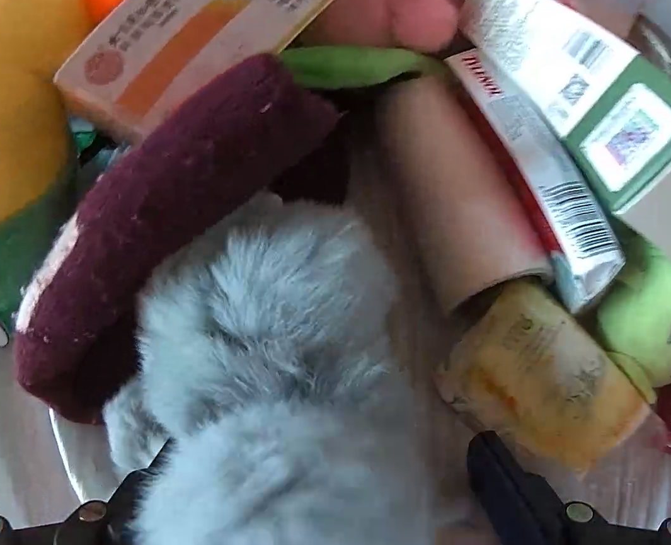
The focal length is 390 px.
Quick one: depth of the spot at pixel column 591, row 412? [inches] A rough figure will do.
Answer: 4 inches
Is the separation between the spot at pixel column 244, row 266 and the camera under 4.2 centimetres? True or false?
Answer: False
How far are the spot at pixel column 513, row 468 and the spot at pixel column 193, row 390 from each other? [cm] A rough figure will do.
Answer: 8 centimetres
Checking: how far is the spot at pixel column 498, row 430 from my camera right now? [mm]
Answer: 109 millimetres
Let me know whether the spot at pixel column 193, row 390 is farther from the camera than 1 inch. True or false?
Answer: True
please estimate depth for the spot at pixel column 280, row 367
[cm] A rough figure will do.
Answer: 8 centimetres
